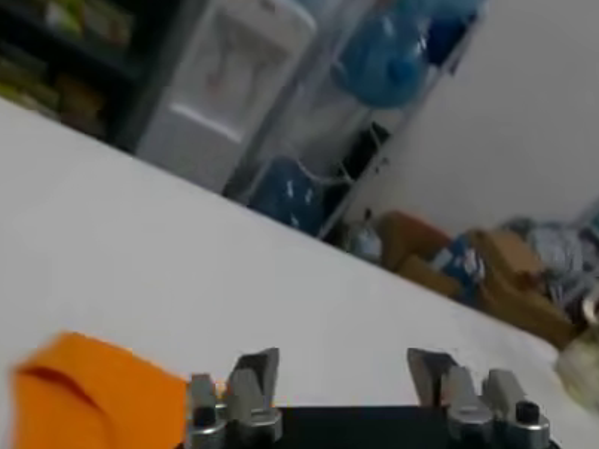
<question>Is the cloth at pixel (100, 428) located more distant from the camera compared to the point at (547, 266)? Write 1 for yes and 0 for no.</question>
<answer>0</answer>
